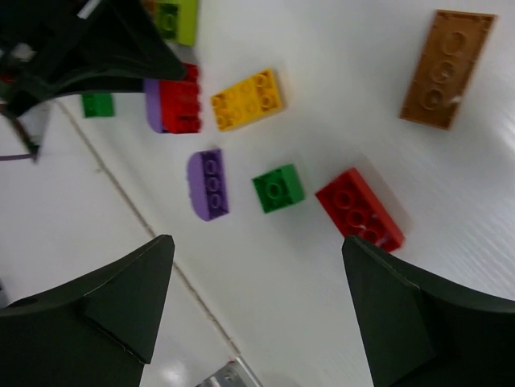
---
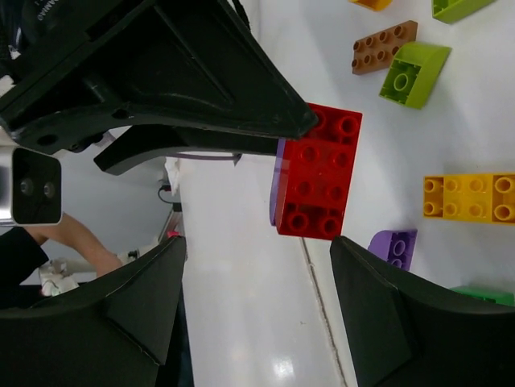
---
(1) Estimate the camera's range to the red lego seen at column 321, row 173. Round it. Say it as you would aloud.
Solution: Six inches
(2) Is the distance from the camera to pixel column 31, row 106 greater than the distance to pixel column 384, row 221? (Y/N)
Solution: N
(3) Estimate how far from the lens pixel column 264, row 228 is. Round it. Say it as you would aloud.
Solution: Nineteen inches
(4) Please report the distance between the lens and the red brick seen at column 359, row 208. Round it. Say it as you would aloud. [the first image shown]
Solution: Nine inches
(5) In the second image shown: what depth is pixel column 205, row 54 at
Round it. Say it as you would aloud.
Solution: Five inches
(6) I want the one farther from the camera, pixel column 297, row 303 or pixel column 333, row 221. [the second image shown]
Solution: Pixel column 297, row 303
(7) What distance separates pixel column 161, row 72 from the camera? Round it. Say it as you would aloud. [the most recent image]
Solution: Five inches
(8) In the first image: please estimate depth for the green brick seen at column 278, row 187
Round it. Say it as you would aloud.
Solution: Ten inches
